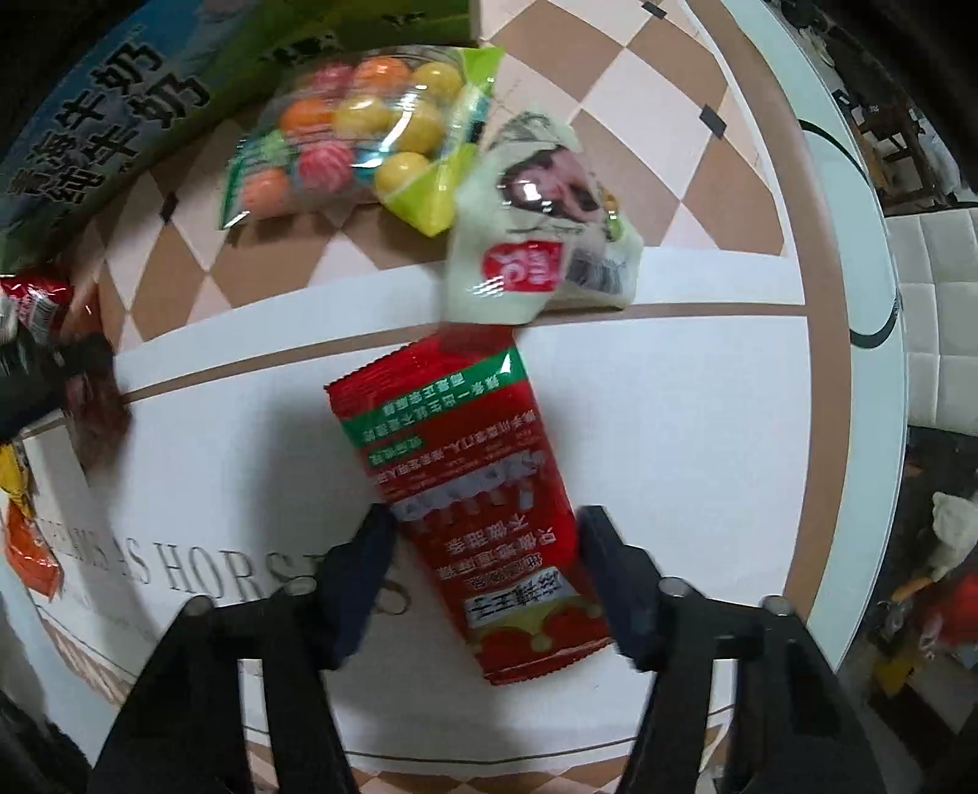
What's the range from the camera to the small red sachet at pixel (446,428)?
100 millimetres.
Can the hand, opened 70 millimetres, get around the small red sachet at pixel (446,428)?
Yes.
